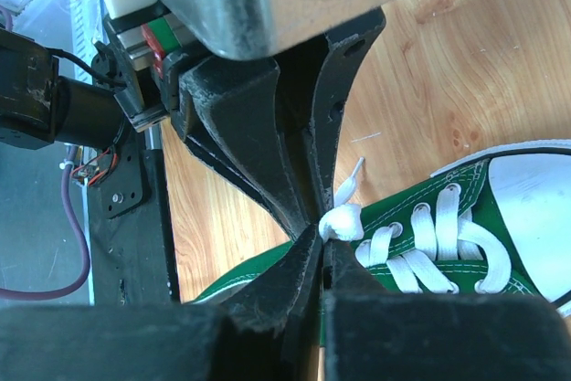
Would tapping the shoe from the left move it closer to the middle of the image? Answer: no
If x were measured rightward from the left edge, which of the shoe and the image centre would have the higher x, the centre or the object? Answer: the object
